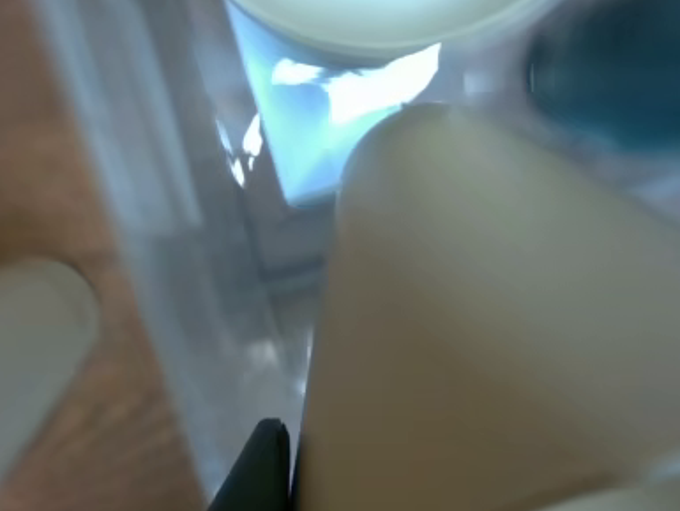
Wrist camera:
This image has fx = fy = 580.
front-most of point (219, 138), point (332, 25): point (332, 25)
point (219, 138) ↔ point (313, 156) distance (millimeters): 50
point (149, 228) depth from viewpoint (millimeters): 307
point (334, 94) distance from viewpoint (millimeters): 292
